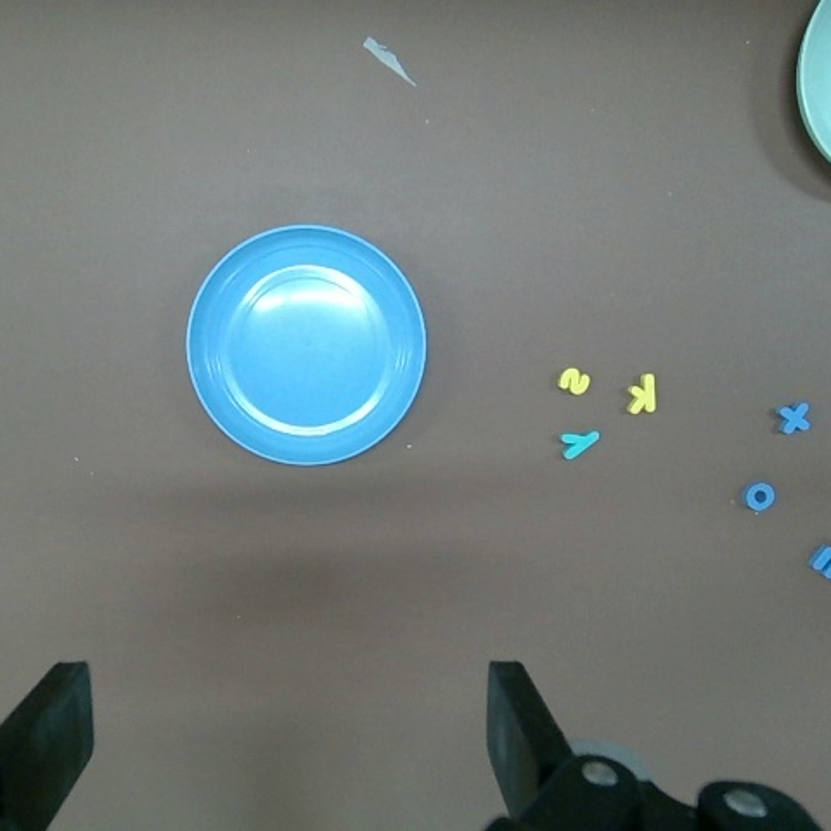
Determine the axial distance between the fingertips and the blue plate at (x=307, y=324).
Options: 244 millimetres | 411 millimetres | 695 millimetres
411 millimetres
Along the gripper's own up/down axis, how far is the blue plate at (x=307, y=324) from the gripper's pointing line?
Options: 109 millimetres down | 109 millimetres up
109 millimetres up
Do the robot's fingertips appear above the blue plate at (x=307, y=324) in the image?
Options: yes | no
no
